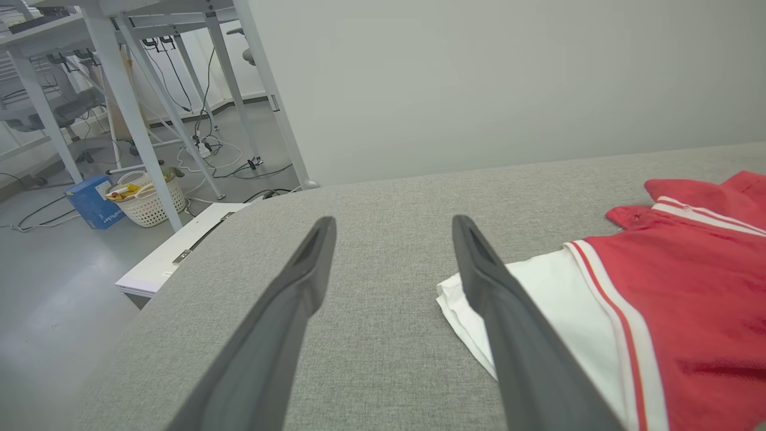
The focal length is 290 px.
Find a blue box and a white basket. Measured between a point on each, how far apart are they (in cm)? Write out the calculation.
Blue box: pixel (93, 200), depth ≈ 119.9 cm
White basket: pixel (146, 200), depth ≈ 112.7 cm
Offset in the image plane ≈ 30.7 cm
Depth offset = 119.9 - 112.7 = 7.2 cm
Total distance = √(offset in the image plane² + depth offset²) = √(30.7² + 7.2²) = 31.5 cm
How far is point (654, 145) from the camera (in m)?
0.573
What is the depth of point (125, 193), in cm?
112.1
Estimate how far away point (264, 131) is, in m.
2.093
